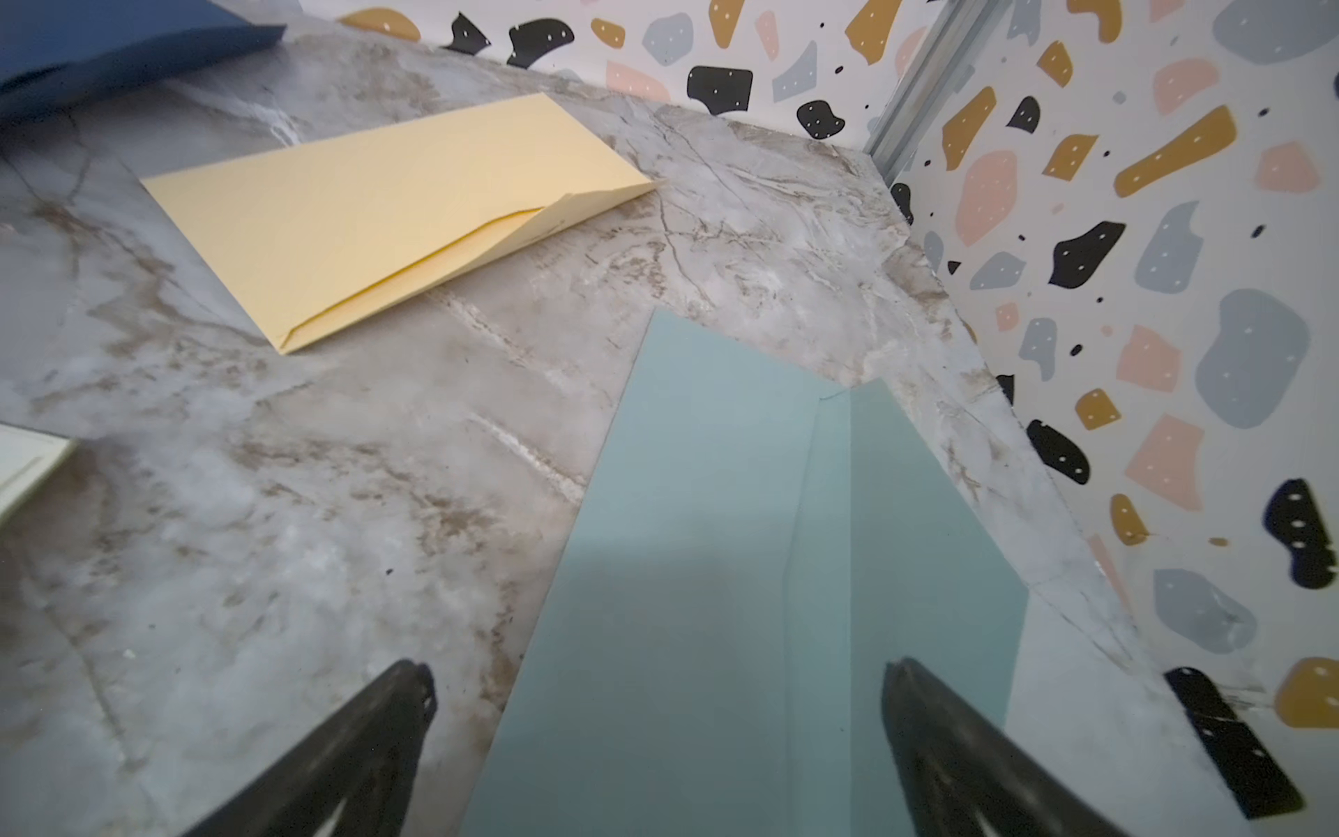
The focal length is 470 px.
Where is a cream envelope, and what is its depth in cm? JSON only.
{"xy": [328, 228], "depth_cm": 21.0}
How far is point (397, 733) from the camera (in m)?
0.085
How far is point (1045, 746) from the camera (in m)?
0.174
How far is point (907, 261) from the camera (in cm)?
33.2
